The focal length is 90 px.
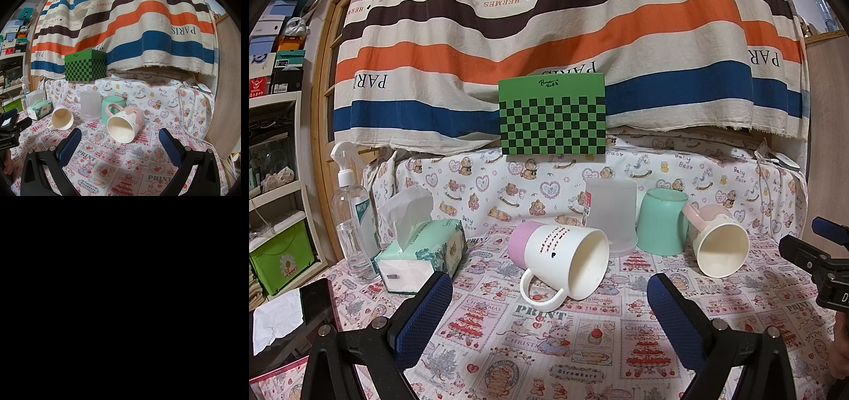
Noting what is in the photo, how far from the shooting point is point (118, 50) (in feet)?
1.12

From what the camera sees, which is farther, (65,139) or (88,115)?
(88,115)

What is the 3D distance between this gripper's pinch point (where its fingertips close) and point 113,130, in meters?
0.14

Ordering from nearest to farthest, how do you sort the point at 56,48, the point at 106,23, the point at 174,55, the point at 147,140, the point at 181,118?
the point at 147,140
the point at 174,55
the point at 181,118
the point at 106,23
the point at 56,48

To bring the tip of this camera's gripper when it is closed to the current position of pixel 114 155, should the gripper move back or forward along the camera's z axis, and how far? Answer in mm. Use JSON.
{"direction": "forward", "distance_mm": 68}

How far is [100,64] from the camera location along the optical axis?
398 mm

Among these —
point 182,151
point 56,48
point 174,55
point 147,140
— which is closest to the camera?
point 182,151

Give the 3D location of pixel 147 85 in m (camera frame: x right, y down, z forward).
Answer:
(0.098, -0.059, 0.321)

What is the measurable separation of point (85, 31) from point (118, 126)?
47.0cm

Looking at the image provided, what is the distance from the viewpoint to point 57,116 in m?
0.25

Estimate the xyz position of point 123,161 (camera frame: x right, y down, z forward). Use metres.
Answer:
(0.006, 0.136, 0.179)

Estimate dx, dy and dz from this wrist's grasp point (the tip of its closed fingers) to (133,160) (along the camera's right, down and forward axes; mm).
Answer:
(30, 101, 53)

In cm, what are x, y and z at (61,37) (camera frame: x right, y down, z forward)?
(-36.6, -39.8, 37.6)

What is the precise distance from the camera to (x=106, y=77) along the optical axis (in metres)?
0.45

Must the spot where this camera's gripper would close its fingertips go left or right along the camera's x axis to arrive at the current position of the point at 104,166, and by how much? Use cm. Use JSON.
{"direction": "left", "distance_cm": 3.6}

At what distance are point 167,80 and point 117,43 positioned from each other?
0.909 feet

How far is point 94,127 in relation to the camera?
0.30 meters

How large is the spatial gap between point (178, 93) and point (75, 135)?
0.34 metres

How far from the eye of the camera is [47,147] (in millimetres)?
174

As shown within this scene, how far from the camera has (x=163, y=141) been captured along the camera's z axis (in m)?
0.09

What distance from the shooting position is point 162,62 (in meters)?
0.23

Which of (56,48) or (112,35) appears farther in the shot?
(56,48)

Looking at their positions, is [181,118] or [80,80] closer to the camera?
[181,118]

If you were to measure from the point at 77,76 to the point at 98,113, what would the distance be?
0.19 meters

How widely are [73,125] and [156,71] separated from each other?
431 mm

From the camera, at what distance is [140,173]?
14.5 cm

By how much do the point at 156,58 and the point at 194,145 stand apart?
303 mm
